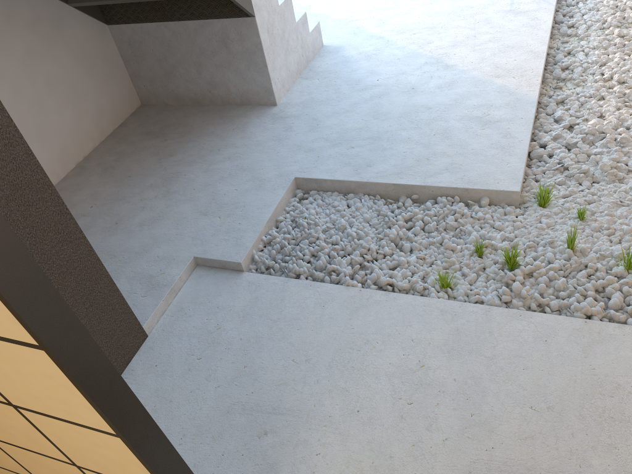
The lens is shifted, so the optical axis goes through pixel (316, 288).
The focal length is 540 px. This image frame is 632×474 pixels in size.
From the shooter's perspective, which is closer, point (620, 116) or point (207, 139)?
point (620, 116)

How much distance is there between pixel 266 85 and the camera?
3609 mm

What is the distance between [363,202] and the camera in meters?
2.92

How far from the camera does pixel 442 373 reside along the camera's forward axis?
2.06 m

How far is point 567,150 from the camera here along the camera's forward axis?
2.89 metres

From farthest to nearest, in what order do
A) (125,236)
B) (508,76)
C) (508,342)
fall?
(508,76) > (125,236) > (508,342)

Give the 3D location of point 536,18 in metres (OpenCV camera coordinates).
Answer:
(1.59, -1.94, 3.92)

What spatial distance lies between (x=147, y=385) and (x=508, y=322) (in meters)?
1.50

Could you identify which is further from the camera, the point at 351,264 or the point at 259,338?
the point at 351,264

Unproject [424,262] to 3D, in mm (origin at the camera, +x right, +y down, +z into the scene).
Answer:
(502, -120, 2524)

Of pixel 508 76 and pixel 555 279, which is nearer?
pixel 555 279

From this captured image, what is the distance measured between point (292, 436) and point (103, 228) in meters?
1.76

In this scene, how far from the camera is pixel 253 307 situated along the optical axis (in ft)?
8.16

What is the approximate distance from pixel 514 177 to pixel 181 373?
1.84m

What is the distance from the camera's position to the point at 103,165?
11.6 ft

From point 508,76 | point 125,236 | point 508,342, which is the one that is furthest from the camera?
point 508,76

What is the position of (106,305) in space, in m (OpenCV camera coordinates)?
(-0.85, 0.07, 2.21)

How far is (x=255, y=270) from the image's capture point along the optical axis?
2.72 m

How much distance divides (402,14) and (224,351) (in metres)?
3.43

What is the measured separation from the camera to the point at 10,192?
1.74 m

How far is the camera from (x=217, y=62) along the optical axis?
361cm

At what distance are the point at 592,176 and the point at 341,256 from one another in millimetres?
1323

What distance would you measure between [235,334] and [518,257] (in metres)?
1.30
